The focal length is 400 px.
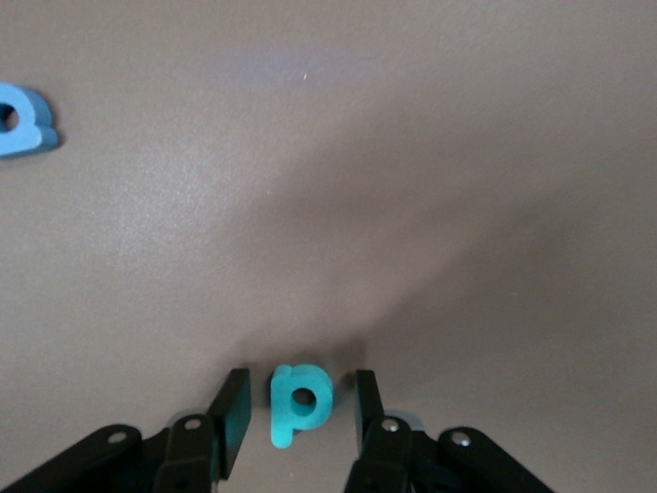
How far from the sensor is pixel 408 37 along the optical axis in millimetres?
143

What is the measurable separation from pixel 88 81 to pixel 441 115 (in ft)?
0.43

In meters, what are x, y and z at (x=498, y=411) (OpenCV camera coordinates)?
(0.070, 0.068, 0.165)

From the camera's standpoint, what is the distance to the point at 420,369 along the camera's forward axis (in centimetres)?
16.2

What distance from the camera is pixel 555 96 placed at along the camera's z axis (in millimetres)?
147

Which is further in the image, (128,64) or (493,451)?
(128,64)

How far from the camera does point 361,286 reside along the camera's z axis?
0.16 m

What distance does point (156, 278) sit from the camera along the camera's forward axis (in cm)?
15.5

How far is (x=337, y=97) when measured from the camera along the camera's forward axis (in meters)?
0.15

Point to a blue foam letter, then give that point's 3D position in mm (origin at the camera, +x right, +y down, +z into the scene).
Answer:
(22, 121), at (-108, -44, 138)

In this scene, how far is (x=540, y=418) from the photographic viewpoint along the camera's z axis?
0.545 feet

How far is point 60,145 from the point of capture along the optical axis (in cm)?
14.7

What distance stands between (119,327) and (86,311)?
0.046ft

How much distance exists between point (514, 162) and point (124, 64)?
0.15 metres

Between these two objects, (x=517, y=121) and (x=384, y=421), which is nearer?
(x=384, y=421)

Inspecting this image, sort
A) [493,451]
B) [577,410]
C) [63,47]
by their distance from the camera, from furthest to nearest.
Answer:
[577,410]
[63,47]
[493,451]

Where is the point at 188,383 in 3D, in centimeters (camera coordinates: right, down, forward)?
(-5.9, 5.5, 16.2)

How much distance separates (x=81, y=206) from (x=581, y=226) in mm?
194
